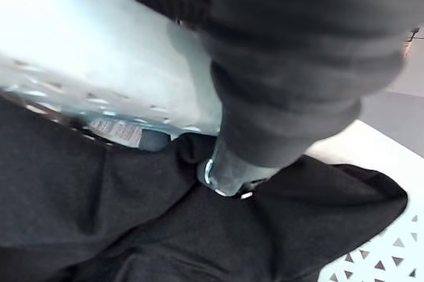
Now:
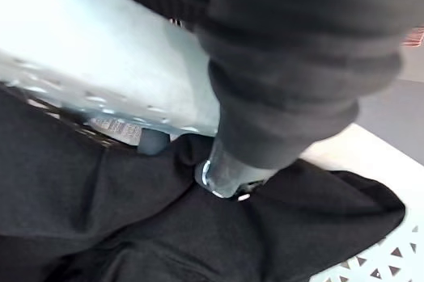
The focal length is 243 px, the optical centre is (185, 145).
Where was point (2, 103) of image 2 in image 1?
moved
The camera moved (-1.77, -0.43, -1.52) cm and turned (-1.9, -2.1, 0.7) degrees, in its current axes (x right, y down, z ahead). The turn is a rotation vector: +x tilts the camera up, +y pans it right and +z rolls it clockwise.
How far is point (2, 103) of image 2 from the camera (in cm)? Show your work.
Match in image 1: it moved, so can't triangulate
Depth by eye ≈ 9.0 cm
